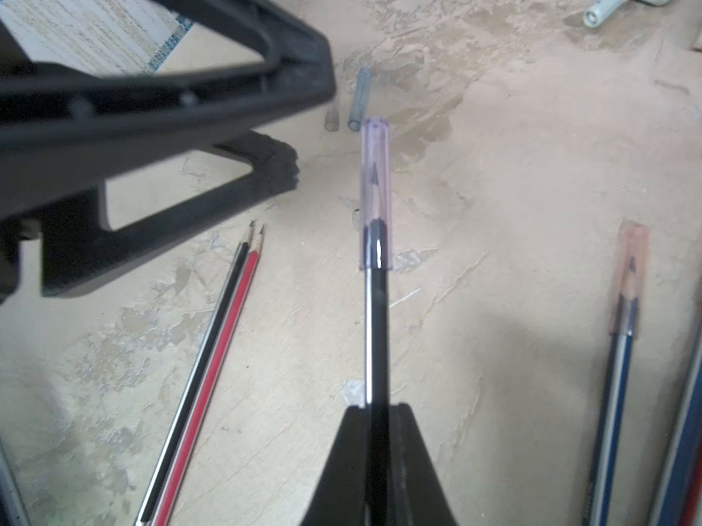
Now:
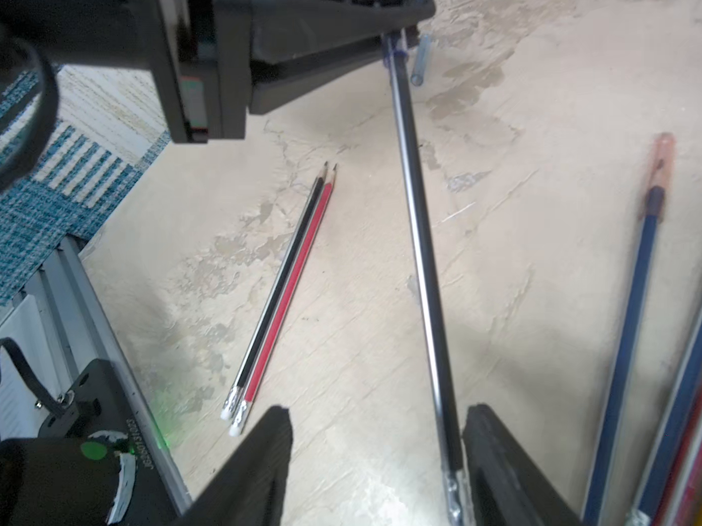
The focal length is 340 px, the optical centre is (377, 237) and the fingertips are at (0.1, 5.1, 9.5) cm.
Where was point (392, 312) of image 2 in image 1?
[325, 428]
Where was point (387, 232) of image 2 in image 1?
[320, 319]
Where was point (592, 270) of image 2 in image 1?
[549, 390]
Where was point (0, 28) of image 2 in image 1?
out of view
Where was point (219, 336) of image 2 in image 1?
[123, 444]
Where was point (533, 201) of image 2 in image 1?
[484, 293]
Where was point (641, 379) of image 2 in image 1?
out of view
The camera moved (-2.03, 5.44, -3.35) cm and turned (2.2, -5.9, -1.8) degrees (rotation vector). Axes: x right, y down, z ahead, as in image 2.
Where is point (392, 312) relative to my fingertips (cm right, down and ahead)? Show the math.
In image 1: (325, 428)
Lens distortion: small
With the camera's turn undone = (325, 428) rotated by (-2.2, 5.9, 1.8) degrees = (353, 442)
Shift in y = 442 - 312 = 130 px
Pixels from centre = 442 - 237 = 205 px
Depth = (focal length * move down - pixels from centre * move ahead) / shift = (340 * 5.44 - 205 * (-3.35)) / 130 = (1849.6 - (-686.75)) / 130 = 2536.35 / 130 = 19.5 cm
Right of the camera: about 0.9 cm
Down from the camera: about 4.0 cm
Offset = (right, down, depth) - fingertips = (0.9, 4.0, 19.5) - (0.1, 5.1, 9.5) = (0.8, -1.1, 10.0) cm
Is that point where the fingertips would close? no
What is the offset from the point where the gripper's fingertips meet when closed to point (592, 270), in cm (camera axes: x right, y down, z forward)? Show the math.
In image 1: (549, 390)
Lens distortion: small
With the camera's turn undone = (549, 390) rotated by (-2.2, 5.9, 1.8) degrees = (594, 422)
Shift in y = 422 - 270 = 152 px
Pixels from centre = 422 - 237 = 185 px
Depth = (focal length * move down - pixels from centre * move ahead) / shift = (340 * 5.44 - 185 * (-3.35)) / 152 = (1849.6 - (-619.75)) / 152 = 2469.35 / 152 = 16.2 cm
Right of the camera = (x - centre x) * depth / focal length = (592 - 377) * 16.2 / 340 = 10.2 cm
Down from the camera = (y - centre y) * depth / focal length = (270 - 237) * 16.2 / 340 = 1.6 cm
Offset = (right, down, depth) - fingertips = (10.2, 1.6, 16.2) - (0.1, 5.1, 9.5) = (10.1, -3.5, 6.7) cm
Is that point where the fingertips would close? no
